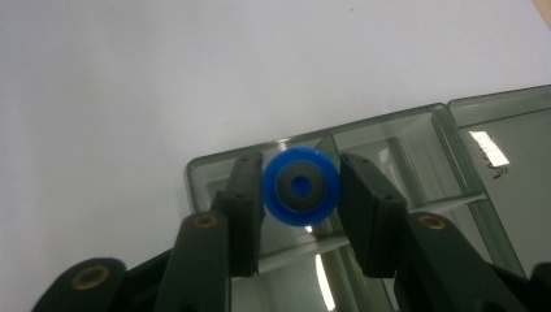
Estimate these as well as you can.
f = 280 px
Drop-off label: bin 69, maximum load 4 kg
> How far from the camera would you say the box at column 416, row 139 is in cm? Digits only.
17.4
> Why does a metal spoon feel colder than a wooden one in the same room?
Metal conducts heat away from your hand faster than wood does.
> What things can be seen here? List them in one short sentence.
There are black gripper fingers, a round blue object with a dark ring in it, and a grey plastic container with dividers.
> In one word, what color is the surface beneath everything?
White
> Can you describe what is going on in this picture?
A dark two-fingered gripper is over a pale surface, with a round blue object between its fingertips. Below it is a grey see-through container divided into compartments. Bright reflections show on the shiny plastic.
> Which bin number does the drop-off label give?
Bin 69
